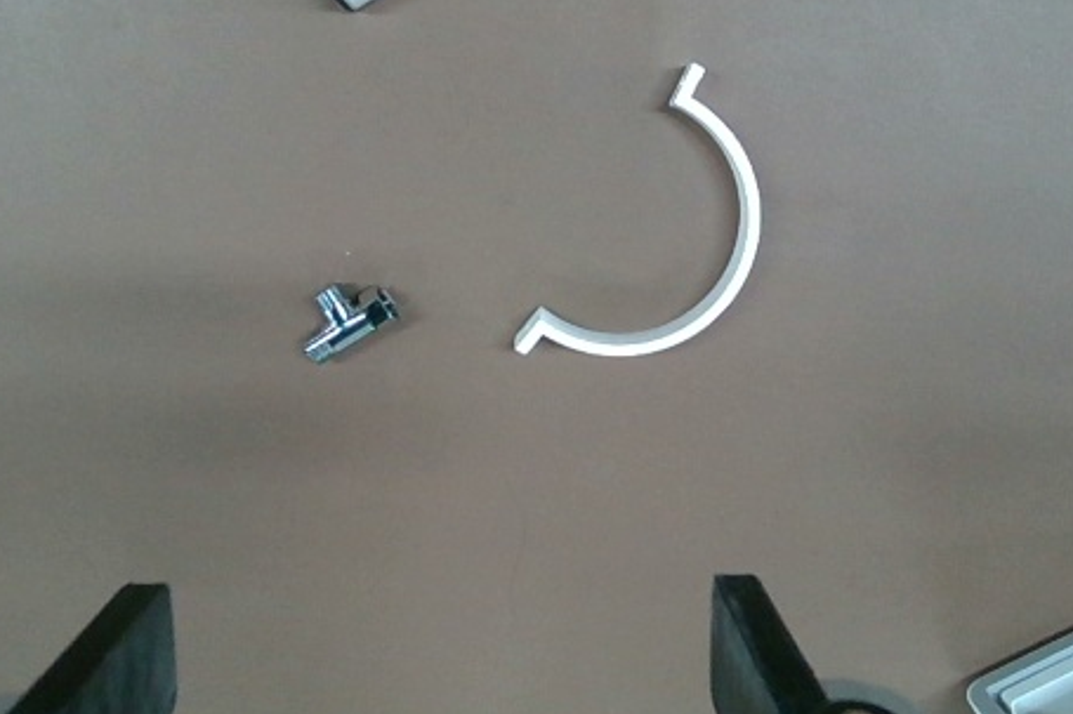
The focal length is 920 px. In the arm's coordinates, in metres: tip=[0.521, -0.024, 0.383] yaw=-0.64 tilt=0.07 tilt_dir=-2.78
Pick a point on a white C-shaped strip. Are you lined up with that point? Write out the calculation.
White C-shaped strip: pixel (748, 227)
Spot straight below the gripper: (513, 263)
Offset right in the picture ≈ 0.136 m
Offset up in the picture ≈ 0.022 m
Picture right, in the arm's axes = (cos(yaw), sin(yaw)) = (cos(-0.64), sin(-0.64)) = (0.802, -0.597)
Picture up, in the arm's axes = (-sin(yaw), cos(yaw)) = (0.597, 0.802)
Move = offset right × picture right + offset up × picture up = 0.136 × (0.802, -0.597) + 0.022 × (0.597, 0.802) = (0.122, -0.064) m
Target = tip + move = (0.521, -0.024) + (0.122, -0.064) = (0.643, -0.088) m
Distance to move = √(0.122² + (-0.064)²) = 0.138 m
Lined up (within 0.02 m)? 0.138 ≥ 0.02, so no
